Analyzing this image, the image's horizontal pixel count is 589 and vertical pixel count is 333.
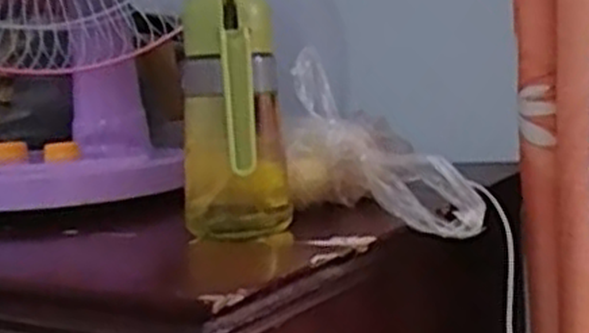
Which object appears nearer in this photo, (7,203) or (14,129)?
(7,203)

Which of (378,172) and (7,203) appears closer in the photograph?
(378,172)

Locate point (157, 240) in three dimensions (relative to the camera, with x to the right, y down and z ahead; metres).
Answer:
(-0.115, 0.062, 0.715)

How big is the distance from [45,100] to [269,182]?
40.2 cm

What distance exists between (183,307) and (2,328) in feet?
0.489

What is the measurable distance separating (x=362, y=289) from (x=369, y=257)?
0.100 metres

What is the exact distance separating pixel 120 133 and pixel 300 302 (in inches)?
15.08

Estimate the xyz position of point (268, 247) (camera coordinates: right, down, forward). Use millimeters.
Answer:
(-18, 57, 594)

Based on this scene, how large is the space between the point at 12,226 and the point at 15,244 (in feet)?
0.061

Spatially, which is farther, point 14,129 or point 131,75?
point 14,129

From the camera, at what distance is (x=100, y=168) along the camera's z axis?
2.392ft

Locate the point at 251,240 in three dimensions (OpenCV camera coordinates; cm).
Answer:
(-3.0, 5.2, 58.9)

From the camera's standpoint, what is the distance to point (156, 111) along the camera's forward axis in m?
0.866

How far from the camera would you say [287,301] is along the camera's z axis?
49.8 cm

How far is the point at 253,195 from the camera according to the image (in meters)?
0.612

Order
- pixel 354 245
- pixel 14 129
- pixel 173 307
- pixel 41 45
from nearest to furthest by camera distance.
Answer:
pixel 173 307 → pixel 354 245 → pixel 41 45 → pixel 14 129

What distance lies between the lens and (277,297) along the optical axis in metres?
0.484

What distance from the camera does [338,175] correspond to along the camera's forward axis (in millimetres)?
653

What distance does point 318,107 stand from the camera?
0.681 m

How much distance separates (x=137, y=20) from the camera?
2.463 feet

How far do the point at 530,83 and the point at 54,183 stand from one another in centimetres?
42.0

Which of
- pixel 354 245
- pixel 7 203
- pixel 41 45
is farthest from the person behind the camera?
pixel 41 45

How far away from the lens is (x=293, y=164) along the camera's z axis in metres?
0.622
